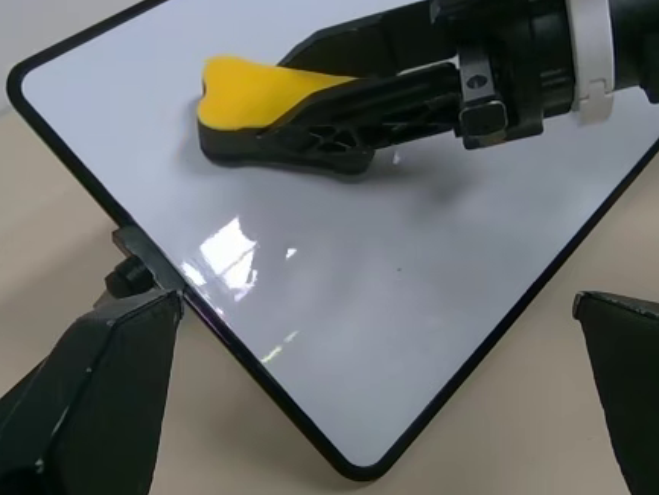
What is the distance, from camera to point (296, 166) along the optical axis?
0.229 meters

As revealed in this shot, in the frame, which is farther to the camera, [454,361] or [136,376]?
[454,361]

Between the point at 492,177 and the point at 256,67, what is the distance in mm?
108

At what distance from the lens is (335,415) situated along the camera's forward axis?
207 millimetres

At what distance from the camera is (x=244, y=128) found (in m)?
0.214

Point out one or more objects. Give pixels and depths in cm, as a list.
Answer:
- eraser (265, 98): 21.9 cm

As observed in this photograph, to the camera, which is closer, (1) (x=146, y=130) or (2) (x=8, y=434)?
(2) (x=8, y=434)

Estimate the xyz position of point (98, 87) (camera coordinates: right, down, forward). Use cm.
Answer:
(-8.3, -5.7, 21.6)

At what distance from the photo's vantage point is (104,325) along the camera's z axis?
0.076 metres

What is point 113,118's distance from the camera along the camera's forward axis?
0.703 ft

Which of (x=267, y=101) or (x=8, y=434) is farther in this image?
(x=267, y=101)

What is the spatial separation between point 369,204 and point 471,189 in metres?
0.047

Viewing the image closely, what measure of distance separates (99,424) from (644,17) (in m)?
0.184

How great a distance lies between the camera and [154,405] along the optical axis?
89 mm

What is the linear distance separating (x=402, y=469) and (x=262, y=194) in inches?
4.93

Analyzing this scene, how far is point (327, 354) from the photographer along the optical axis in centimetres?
21.3

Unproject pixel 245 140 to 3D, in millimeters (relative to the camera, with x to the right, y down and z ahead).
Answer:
(-30, -38, 216)

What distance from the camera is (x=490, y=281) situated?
0.241 metres
